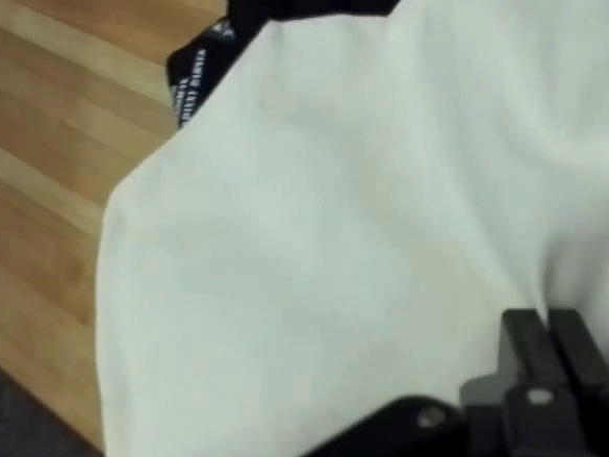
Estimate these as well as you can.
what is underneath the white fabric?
A wooden surface
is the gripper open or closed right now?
Closed, or nearly so
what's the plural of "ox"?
Oxen
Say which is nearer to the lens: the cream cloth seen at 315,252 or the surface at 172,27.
cream cloth seen at 315,252
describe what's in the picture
A close-up of white fabric spread over a striped wooden surface, with a black piece bearing white lettering at the top and black gripper parts at the bottom.
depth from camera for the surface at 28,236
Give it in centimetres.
76
